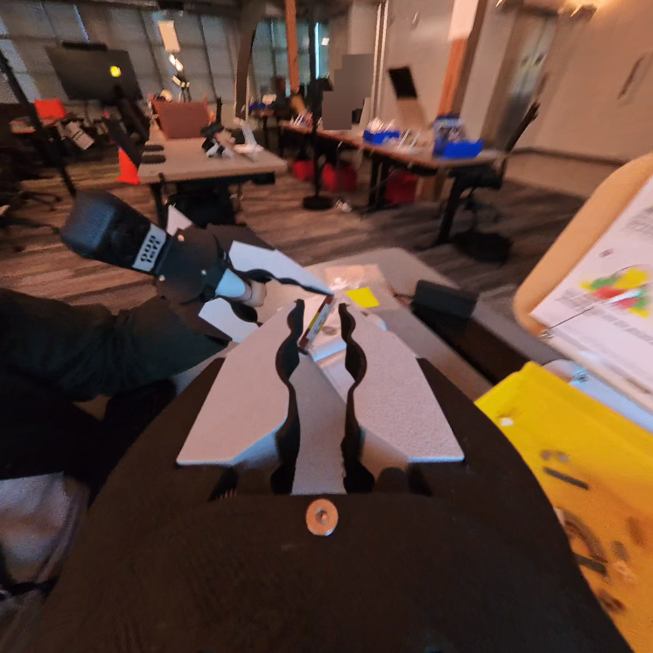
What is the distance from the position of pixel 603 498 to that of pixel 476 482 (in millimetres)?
454

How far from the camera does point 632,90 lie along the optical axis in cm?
468.4

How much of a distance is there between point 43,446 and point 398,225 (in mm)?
3063

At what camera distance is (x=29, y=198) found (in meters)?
3.198

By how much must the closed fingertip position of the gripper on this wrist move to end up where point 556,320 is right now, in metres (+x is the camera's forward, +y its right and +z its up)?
(0.209, 0.307, -0.005)

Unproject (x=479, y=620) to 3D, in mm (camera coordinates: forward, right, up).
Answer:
(39, 22, -42)

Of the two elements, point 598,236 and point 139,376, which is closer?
point 598,236

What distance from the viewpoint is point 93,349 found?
14.72 inches

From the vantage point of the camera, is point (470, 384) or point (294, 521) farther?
point (470, 384)

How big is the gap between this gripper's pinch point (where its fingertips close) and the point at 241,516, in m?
0.114

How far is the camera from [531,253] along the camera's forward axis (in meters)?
2.397

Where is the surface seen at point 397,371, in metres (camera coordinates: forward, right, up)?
(0.089, 0.023, -0.015)

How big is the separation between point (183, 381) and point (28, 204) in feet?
15.510

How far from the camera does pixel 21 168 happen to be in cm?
303.6

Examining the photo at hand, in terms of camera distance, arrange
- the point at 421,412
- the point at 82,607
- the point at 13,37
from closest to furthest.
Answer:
the point at 82,607
the point at 421,412
the point at 13,37

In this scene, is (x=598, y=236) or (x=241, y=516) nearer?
(x=241, y=516)

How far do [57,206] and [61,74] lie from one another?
3727 millimetres

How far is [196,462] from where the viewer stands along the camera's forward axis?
0.208 ft

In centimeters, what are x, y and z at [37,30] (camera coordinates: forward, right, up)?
(469.5, -494.5, 507.4)

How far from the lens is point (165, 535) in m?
0.048

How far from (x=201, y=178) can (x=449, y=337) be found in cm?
145.9

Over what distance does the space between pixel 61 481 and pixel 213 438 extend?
1.504ft

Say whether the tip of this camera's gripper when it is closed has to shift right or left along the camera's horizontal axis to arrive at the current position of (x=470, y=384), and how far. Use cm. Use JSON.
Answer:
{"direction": "right", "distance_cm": 25.2}

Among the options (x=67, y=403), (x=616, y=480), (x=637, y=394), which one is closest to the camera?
(x=637, y=394)

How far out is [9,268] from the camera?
2193 mm

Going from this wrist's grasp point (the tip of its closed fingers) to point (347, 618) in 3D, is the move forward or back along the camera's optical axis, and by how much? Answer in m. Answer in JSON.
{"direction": "back", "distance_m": 0.114}

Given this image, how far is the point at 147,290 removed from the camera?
200.0 cm
